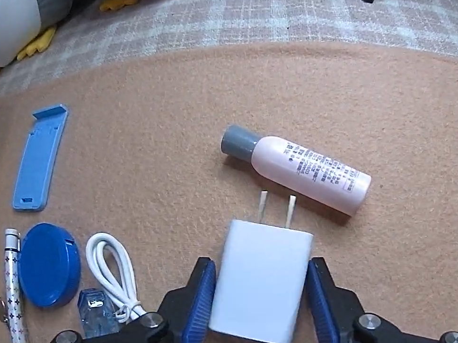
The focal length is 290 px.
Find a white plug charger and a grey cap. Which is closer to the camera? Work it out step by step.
White plug charger: at (261, 283), depth ≈ 10.7 cm
Grey cap: at (239, 142), depth ≈ 13.4 cm
Comparison: 10.7 < 13.4
Closer to the camera: white plug charger
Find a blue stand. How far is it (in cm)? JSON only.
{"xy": [41, 158], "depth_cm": 16.0}
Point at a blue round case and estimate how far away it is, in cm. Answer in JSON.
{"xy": [48, 264], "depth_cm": 12.7}
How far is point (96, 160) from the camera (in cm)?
15.8
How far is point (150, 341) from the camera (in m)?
0.068
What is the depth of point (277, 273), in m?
0.107
